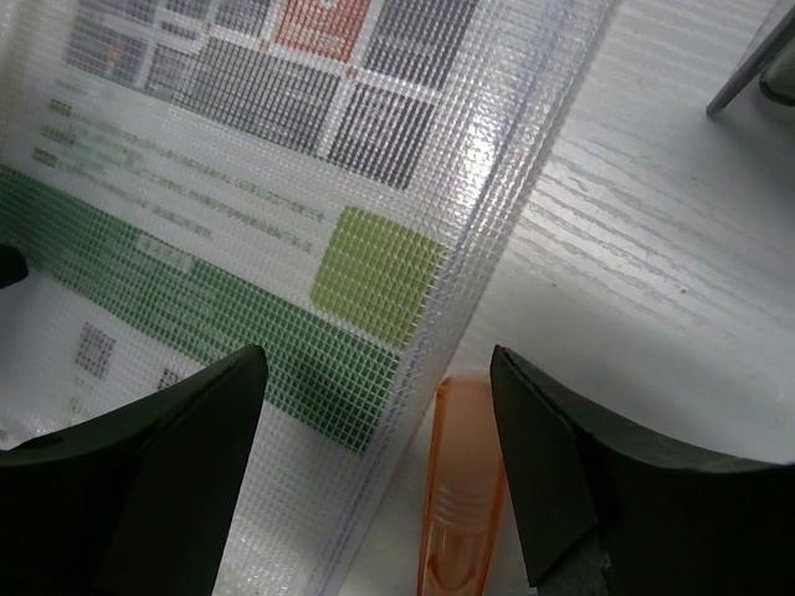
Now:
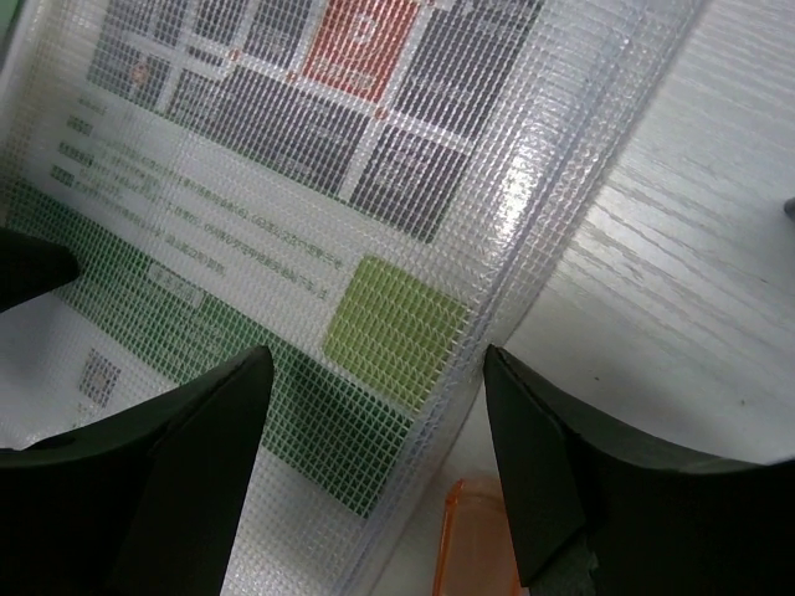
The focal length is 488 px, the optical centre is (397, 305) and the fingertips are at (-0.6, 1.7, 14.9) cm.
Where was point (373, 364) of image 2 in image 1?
[361, 306]
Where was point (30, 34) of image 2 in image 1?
[6, 19]
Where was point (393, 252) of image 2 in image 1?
[371, 201]
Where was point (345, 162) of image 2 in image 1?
[321, 120]
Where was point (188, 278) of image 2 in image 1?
[176, 245]
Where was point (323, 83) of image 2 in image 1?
[295, 48]
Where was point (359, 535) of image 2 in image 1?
[358, 468]
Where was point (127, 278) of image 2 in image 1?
[117, 251]
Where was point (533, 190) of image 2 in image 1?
[497, 133]
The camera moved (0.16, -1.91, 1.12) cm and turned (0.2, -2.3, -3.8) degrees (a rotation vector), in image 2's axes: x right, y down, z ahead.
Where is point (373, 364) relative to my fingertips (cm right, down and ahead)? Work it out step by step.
Same point in image 1: (361, 306)
Lens distortion: small
Without the rotation = (361, 306) rotated by (-0.2, 2.3, 3.8) degrees = (381, 306)
Parallax in y = 306 − 364 = -58 px
Pixels from centre = 306 − 305 = 1 px
Depth = (focal length × move down − pixels from centre × move ahead) / parallax = (488 × (-1.91) − 1 × 1.12) / (-58) = (-932.08 − 1.12) / (-58) = -933.2 / (-58) = 16.1 cm
Right of the camera = (x − centre x) × depth / focal length = (373 − 397) × 16.1 / 488 = -0.8 cm
Down from the camera = (y − centre y) × depth / focal length = (364 − 305) × 16.1 / 488 = 1.9 cm
From the fingertips = (right, down, depth) − fingertips = (-0.8, 1.9, 16.1) − (-0.6, 1.7, 14.9) = (-0.2, 0.2, 1.2) cm
Between the fingers? maybe
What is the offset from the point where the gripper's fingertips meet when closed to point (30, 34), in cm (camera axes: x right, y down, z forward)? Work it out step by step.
Same point in image 1: (6, 19)
Lens distortion: small
Without the rotation = (6, 19) rotated by (-0.2, 2.3, 3.8) degrees = (57, 6)
Parallax in y = 6 − 34 = -28 px
Pixels from centre = 6 − 305 = -299 px
Depth = (focal length × move down − pixels from centre × move ahead) / parallax = (488 × (-1.91) − (-299) × 1.12) / (-28) = (-932.08 − (-334.88)) / (-28) = -597.2 / (-28) = 21.3 cm
Right of the camera ≈ -16.2 cm
Down from the camera ≈ -12.0 cm
From the fingertips = (right, down, depth) − fingertips = (-16.2, -12.0, 21.3) − (-0.6, 1.7, 14.9) = (-15.6, -13.7, 6.4) cm
Between the fingers? no
